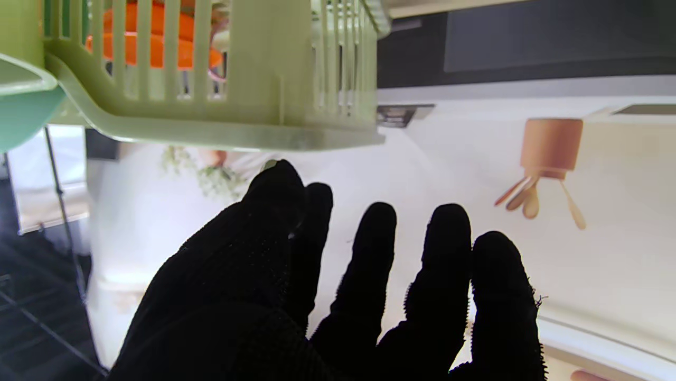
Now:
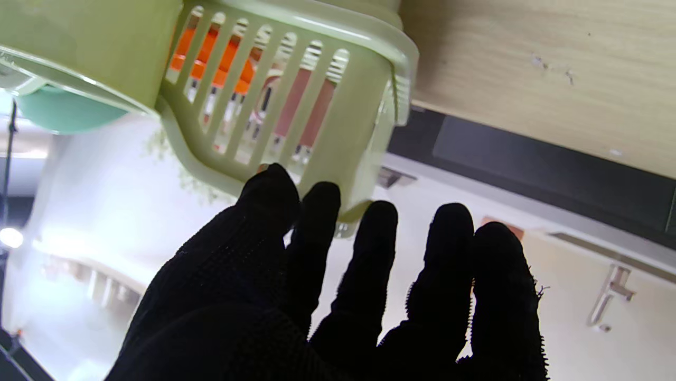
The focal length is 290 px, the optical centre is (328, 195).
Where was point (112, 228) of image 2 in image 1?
[158, 253]
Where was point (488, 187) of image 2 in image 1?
[522, 84]
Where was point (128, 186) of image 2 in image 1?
[158, 209]
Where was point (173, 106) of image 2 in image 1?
[69, 62]
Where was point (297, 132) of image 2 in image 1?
[205, 31]
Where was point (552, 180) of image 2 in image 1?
[604, 44]
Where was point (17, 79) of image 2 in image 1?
out of view
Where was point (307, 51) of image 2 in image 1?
out of view
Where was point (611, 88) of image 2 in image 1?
out of view
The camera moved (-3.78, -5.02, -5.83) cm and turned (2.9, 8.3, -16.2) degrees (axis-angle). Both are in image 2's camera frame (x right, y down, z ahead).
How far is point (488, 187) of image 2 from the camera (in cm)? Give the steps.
In image 1: (522, 84)
Lens distortion: small
With the camera's turn undone = (522, 84) rotated by (-2.9, -8.3, 16.2) degrees = (483, 156)
Parallax in y = 156 - 187 = -31 px
Pixels from centre = 156 - 195 = -39 px
Depth = (focal length · move down - pixels from centre · move ahead) / parallax = (290 · (-5.02) - (-39) · (-5.83)) / (-31) = (-1455.8 - 227.37) / (-31) = -1683.17 / (-31) = 54.3 cm
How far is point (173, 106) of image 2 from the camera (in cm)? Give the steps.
In image 1: (69, 62)
Lens distortion: small
With the camera's turn undone = (69, 62) rotated by (-2.9, -8.3, 16.2) degrees = (47, -18)
Parallax in x = 47 - 173 = -126 px
Pixels from centre = 47 - 328 = -281 px
Depth = (focal length · move right - pixels from centre · move ahead) / parallax = (290 · (-3.78) - (-281) · (-5.83)) / (-126) = (-1096.2 - 1638.23) / (-126) = -2734.43 / (-126) = 21.7 cm
